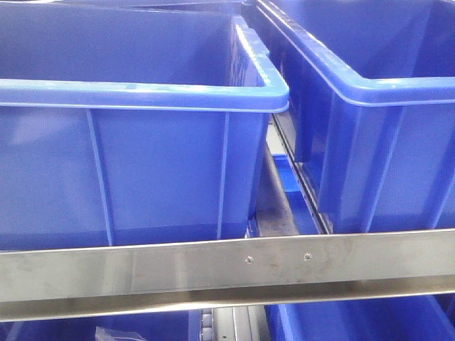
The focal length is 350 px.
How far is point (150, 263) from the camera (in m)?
0.335
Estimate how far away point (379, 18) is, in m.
0.683
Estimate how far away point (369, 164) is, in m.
0.307
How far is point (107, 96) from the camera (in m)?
0.241
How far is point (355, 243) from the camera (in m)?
0.340
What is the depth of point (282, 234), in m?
0.336
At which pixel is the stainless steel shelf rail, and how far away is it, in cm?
(82, 281), 34.3 cm
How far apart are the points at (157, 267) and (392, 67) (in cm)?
64.4
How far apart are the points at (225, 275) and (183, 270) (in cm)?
4.3
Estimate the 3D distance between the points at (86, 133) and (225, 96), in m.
0.112
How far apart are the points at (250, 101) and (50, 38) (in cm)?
43.2
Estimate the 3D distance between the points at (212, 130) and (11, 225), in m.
0.201
